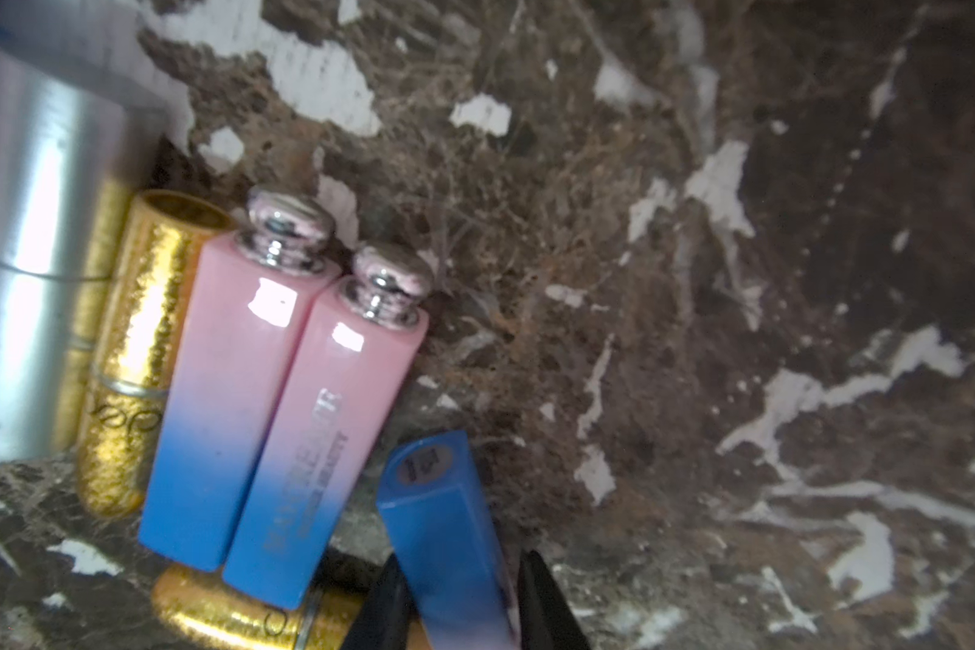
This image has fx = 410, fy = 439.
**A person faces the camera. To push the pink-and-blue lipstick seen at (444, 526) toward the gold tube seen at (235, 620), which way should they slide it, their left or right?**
right

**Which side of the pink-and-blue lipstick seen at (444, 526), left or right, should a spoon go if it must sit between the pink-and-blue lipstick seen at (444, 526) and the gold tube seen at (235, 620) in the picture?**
left

